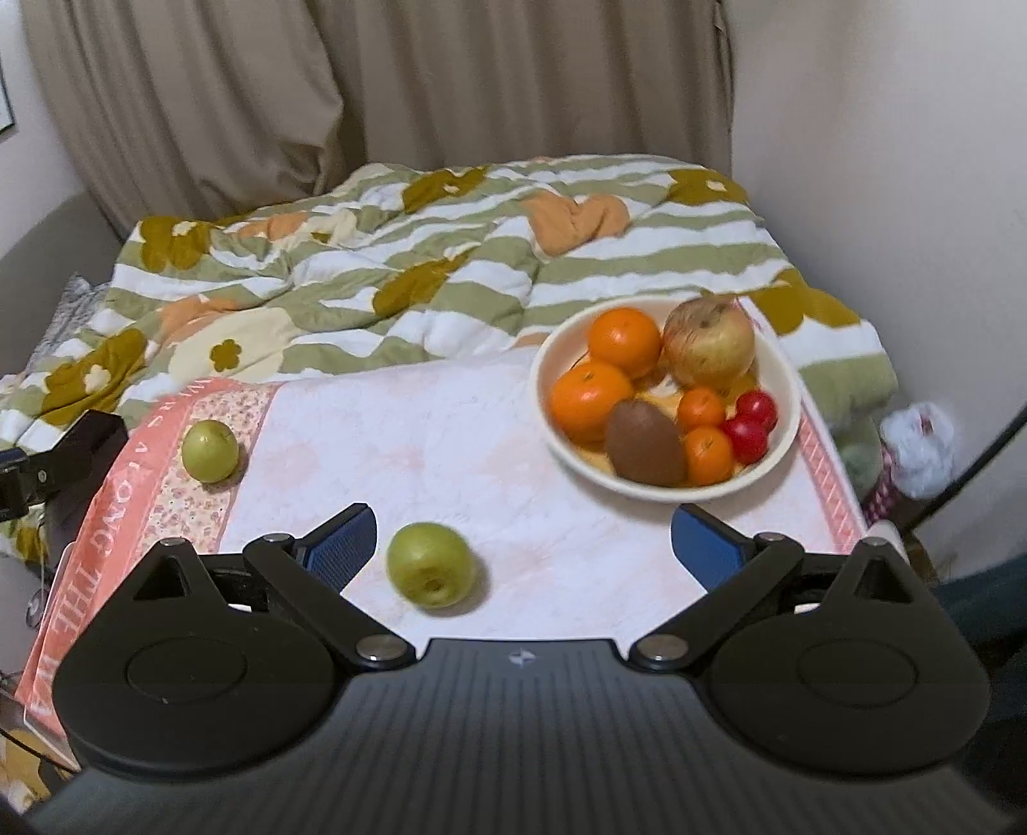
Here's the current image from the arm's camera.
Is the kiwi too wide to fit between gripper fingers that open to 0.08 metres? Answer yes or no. No.
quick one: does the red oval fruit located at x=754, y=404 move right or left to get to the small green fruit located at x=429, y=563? Left.
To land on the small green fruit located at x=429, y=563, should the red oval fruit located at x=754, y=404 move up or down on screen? Down.
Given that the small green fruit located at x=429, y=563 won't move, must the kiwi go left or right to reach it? Left.
